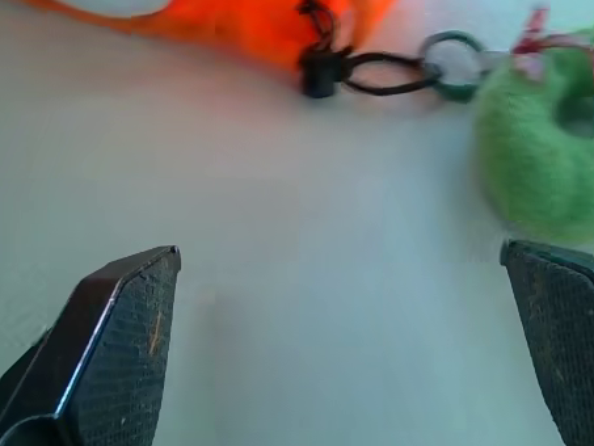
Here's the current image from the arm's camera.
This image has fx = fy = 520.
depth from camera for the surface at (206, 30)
5.8 inches.
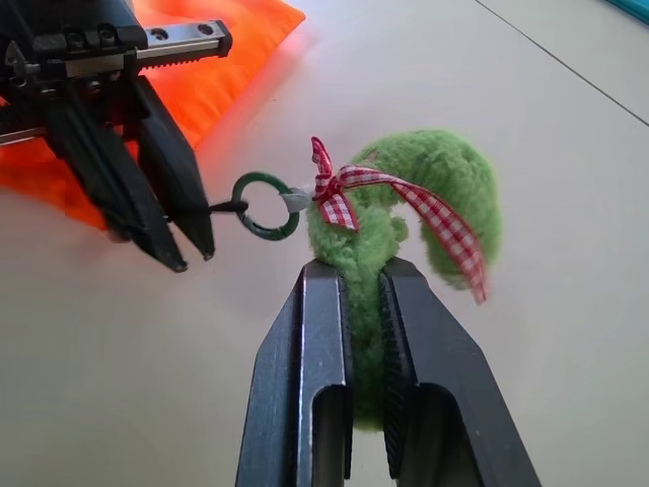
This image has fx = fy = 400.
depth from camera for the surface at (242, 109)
9.8 inches.
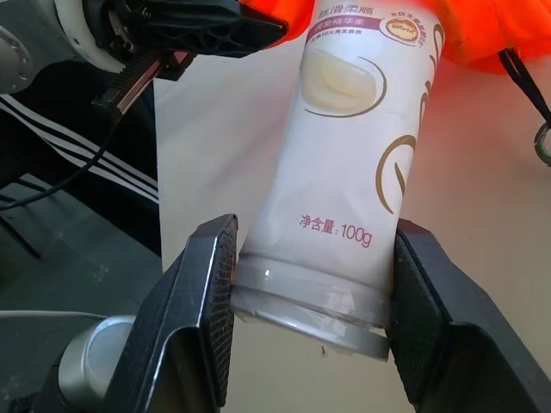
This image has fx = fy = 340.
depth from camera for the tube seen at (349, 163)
3.4 inches.
